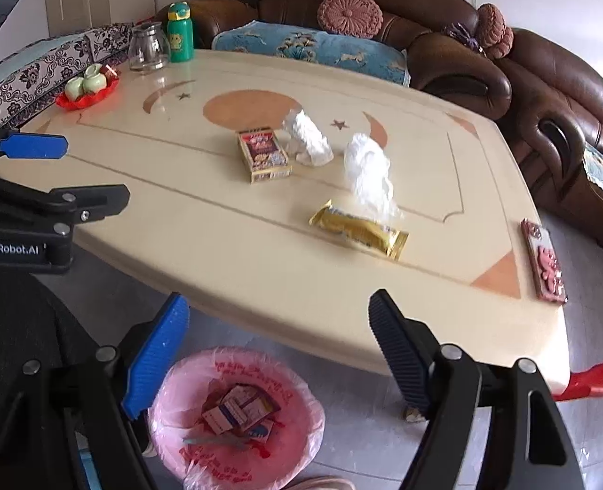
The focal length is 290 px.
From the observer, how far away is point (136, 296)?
73.3 centimetres

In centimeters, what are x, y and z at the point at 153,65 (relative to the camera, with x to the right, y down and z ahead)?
(-42.5, -51.5, 63.7)

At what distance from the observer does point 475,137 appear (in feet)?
1.968

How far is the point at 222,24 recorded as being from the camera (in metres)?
1.135

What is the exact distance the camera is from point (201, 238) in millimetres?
331

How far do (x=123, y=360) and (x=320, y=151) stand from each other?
1.306ft

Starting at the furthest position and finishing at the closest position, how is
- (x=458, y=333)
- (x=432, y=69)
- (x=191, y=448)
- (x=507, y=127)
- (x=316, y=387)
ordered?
(x=507, y=127), (x=432, y=69), (x=316, y=387), (x=191, y=448), (x=458, y=333)

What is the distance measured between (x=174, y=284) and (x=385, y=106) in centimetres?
60.1

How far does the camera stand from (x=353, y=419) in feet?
2.002

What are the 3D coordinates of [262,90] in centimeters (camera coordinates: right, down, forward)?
(-8.7, -35.4, 59.6)

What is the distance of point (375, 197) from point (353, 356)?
19.0 cm

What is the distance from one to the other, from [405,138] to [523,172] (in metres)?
1.097

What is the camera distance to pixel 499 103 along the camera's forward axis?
90.8cm

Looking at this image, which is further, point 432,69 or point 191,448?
point 432,69

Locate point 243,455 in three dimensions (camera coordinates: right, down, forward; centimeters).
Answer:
(-10.6, 43.1, 46.5)

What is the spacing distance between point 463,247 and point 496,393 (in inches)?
13.77

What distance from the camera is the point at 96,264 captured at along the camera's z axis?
76.9cm

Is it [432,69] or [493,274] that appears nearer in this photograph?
[493,274]

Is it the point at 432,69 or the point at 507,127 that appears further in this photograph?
the point at 507,127

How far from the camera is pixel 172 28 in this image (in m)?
0.617

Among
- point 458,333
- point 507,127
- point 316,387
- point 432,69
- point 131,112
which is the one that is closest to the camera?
point 458,333

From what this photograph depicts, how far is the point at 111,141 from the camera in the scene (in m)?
0.434

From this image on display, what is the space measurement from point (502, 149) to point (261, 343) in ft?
2.632
